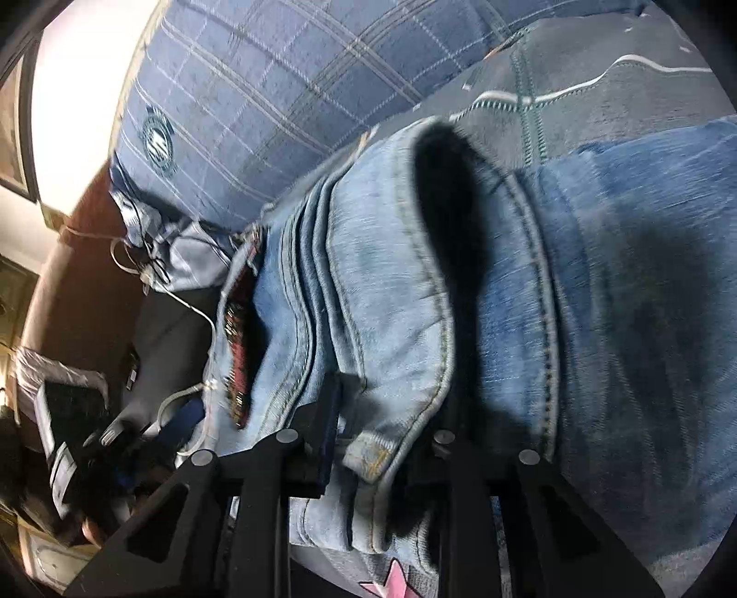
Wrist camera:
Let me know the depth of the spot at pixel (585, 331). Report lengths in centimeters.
approximately 7.6 cm
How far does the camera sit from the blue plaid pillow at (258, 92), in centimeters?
approximately 28.8 cm
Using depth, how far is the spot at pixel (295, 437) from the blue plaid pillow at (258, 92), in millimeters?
approximately 418 mm
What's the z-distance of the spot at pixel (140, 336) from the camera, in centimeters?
approximately 48.5 cm
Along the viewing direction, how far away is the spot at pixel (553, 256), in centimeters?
approximately 8.7 cm
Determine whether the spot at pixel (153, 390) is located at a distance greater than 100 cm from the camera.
no
